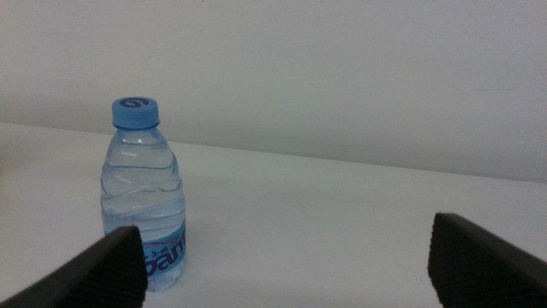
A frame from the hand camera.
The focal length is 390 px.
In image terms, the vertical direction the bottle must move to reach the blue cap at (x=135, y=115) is up.
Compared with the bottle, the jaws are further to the right in the image.
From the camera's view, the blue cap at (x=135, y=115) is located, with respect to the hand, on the left.
